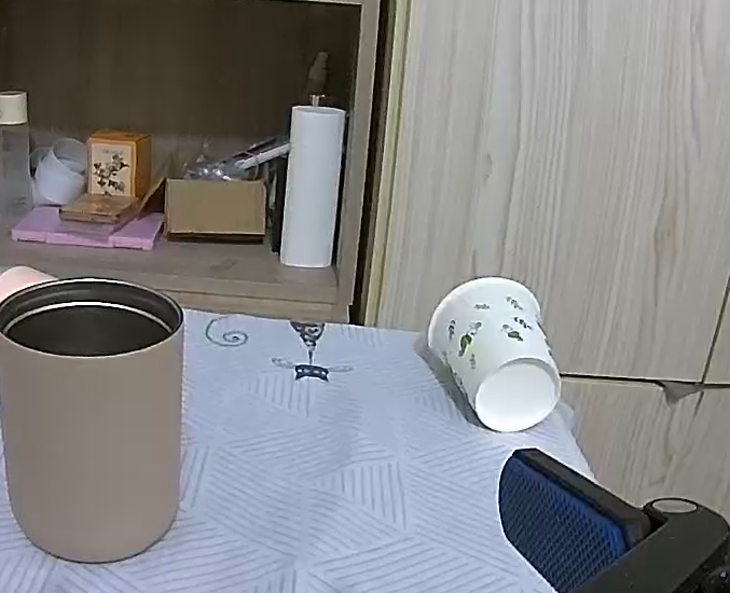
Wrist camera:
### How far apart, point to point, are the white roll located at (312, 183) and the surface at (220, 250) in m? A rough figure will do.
About 0.14 meters.

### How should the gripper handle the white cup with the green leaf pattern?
It should grip the cup gently by its sides, as it looks lightweight and could be crushed.

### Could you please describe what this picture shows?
The picture shows a table with a patterned white cloth holding a beige tumbler and a printed cup, with a shelf of assorted items and pale wood-grain panels behind it and part of a black and blue gripper at the lower right.

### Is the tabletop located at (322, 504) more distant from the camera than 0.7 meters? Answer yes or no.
No.

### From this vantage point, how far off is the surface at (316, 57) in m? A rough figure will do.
About 1.03 meters.

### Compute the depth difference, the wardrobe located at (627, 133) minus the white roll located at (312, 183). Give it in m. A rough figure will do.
About -0.13 meters.

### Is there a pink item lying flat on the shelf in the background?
Yes, there is.

